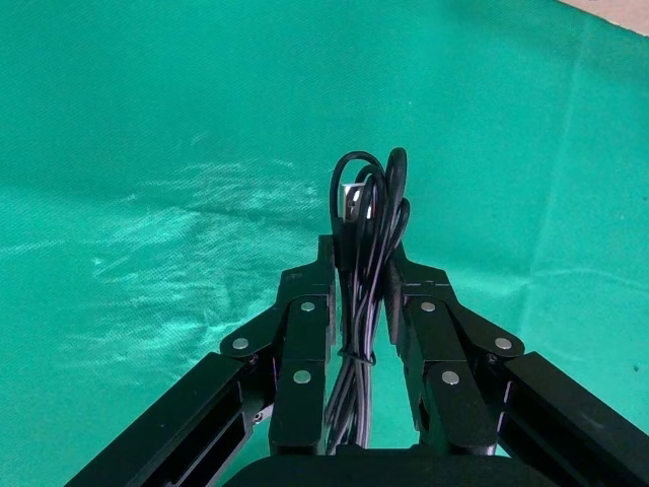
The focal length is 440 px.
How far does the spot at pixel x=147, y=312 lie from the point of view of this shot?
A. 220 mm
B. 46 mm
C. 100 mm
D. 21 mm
A.
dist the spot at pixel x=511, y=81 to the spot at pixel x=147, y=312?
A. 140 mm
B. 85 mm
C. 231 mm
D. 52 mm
C.
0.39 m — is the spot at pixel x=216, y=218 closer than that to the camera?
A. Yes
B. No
A.
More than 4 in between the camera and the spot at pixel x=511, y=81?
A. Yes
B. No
A.
